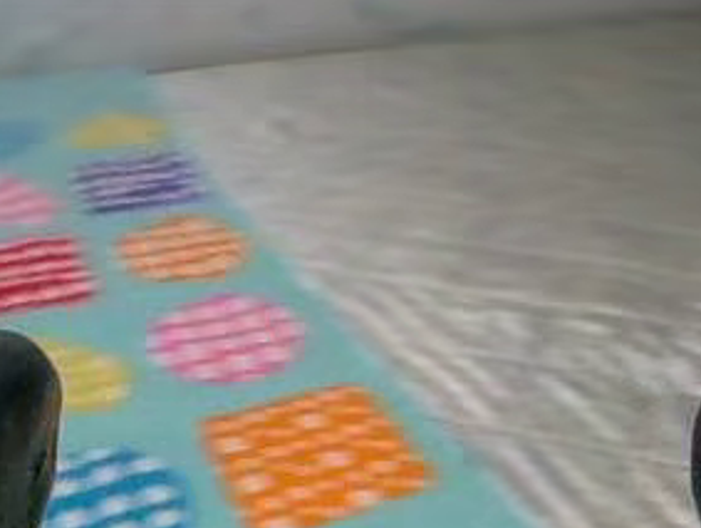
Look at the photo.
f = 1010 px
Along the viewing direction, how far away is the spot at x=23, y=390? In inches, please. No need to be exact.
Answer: 4 in.
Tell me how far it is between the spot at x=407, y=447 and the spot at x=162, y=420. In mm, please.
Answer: 179 mm.
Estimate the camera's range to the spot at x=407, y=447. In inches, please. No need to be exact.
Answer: 28 in.
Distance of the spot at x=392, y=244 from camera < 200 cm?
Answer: Yes.
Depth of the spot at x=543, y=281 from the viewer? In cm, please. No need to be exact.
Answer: 93 cm.
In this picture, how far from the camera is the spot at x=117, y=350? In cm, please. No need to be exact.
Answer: 81 cm.
